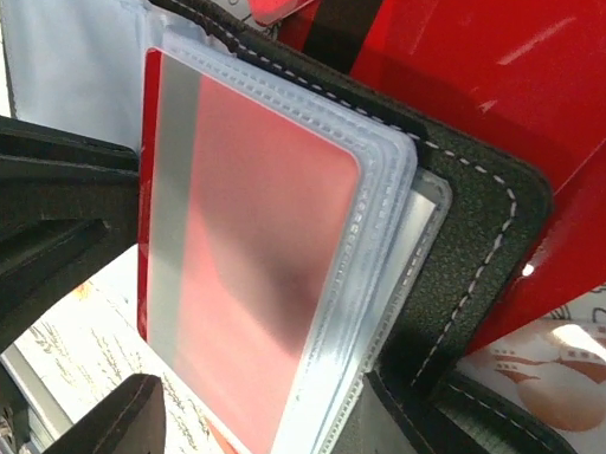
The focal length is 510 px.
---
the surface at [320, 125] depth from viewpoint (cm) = 7.9
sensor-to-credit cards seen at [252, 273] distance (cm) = 10.2
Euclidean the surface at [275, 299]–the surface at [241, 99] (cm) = 3.9
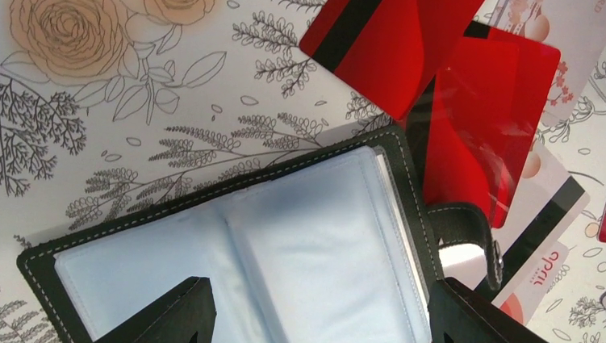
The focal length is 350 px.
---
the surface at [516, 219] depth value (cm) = 16.4
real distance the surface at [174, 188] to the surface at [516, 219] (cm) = 15.7
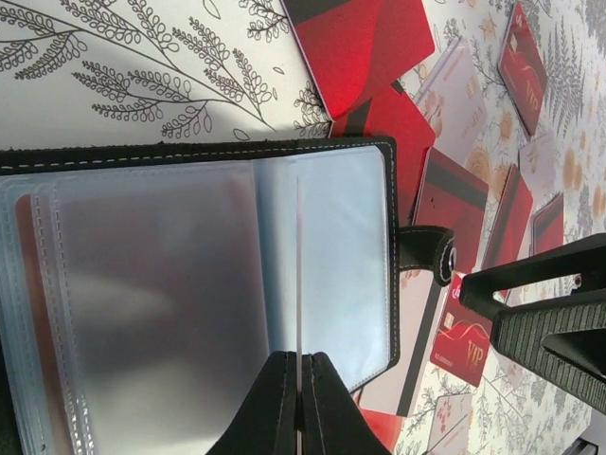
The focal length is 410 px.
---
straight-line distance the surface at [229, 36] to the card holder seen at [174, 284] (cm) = 7.5
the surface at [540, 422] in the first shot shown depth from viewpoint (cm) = 8.9
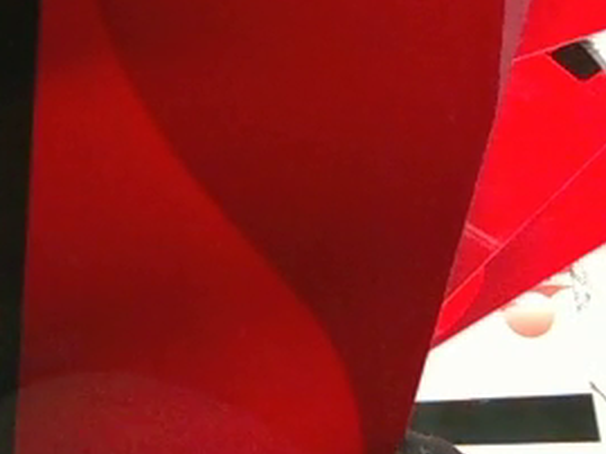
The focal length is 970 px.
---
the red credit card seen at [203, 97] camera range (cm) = 7.5
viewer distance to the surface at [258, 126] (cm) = 7.7
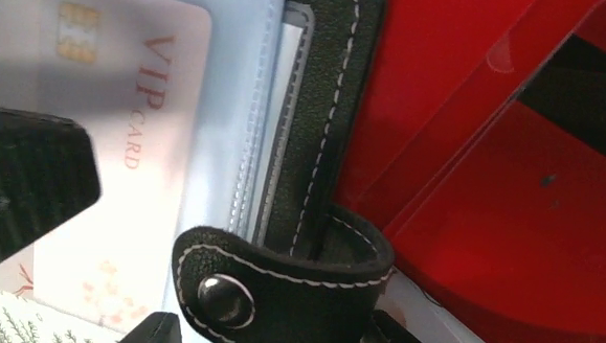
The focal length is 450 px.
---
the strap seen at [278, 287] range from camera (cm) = 6.9
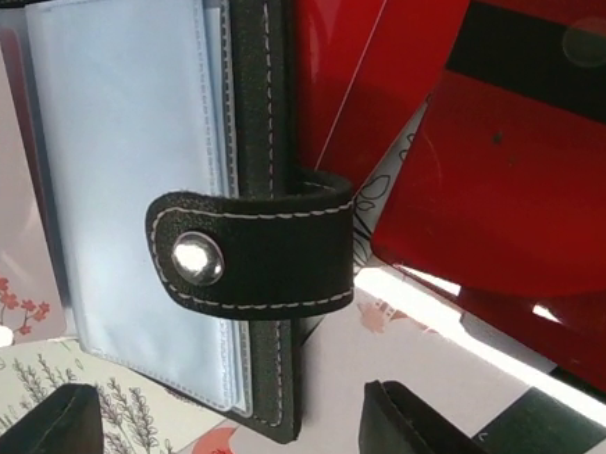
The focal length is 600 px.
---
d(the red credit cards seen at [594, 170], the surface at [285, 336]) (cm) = 6.6
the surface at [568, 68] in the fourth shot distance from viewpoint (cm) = 26.6
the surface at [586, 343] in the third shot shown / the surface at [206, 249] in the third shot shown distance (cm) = 16.0
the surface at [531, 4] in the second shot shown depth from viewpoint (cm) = 14.8
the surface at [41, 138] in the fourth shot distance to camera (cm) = 7.4
